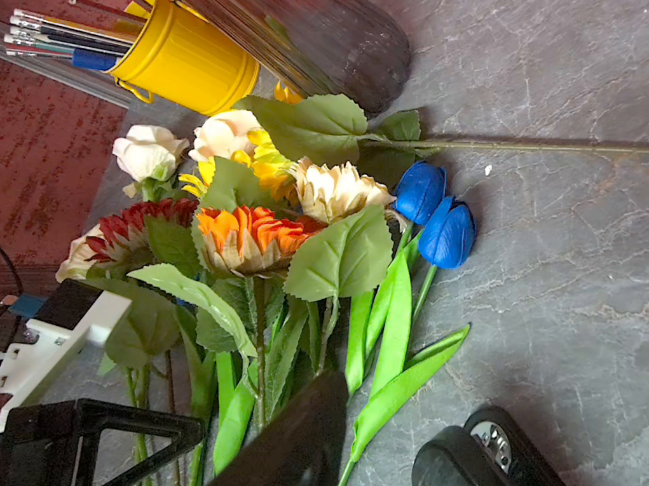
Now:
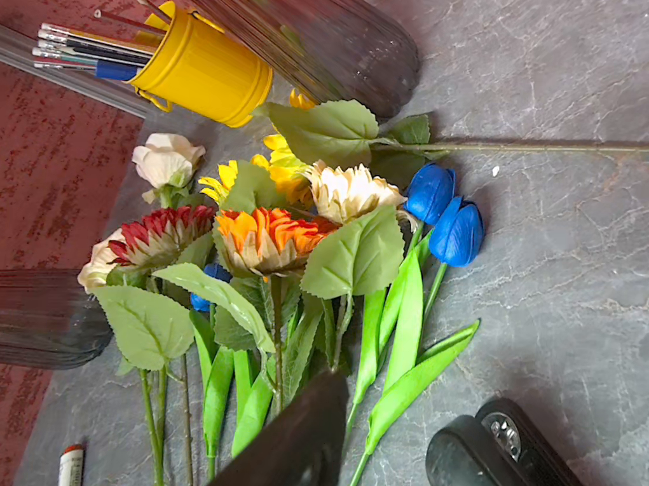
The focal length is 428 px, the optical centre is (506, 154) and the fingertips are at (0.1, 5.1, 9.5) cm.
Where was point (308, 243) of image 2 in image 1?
[292, 243]
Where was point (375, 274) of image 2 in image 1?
[363, 275]
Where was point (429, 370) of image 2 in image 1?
[417, 376]
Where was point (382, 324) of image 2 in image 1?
[370, 327]
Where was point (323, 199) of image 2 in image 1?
[308, 198]
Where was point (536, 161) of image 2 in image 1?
[530, 160]
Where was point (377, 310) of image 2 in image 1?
[365, 313]
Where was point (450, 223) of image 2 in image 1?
[440, 223]
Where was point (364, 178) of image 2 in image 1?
[351, 177]
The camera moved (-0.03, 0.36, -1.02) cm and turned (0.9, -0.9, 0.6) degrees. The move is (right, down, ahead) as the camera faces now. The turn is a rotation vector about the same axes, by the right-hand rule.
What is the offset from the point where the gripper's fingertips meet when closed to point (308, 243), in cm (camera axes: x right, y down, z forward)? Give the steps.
In image 1: (292, 243)
Lens distortion: small
Without the rotation = (292, 243) rotated by (-0.9, 0.9, -0.6) degrees = (301, 252)
Disparity in y = 252 - 243 = 9 px, too small to triangulate
Depth by eye: about 29.6 cm
Right of the camera: about -13.7 cm
Down from the camera: about 5.8 cm
From the fingertips = (right, down, depth) - fingertips = (-13.7, 5.8, 29.6) - (0.1, 5.1, 9.5) = (-13.8, 0.7, 20.1) cm
Would closing now pinch that exact spot? no
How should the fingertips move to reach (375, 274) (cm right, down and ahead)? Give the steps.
In image 1: (363, 275)
Lens distortion: small
Without the rotation = (363, 275) rotated by (-0.9, 0.9, -0.6) degrees = (371, 283)
Disparity in y = 283 - 274 = 9 px, too small to triangulate
Depth by eye: about 31.4 cm
Right of the camera: about -9.6 cm
Down from the camera: about 8.2 cm
From the fingertips = (right, down, depth) - fingertips = (-9.6, 8.2, 31.4) - (0.1, 5.1, 9.5) = (-9.7, 3.1, 21.9) cm
Would closing now pinch that exact spot? no
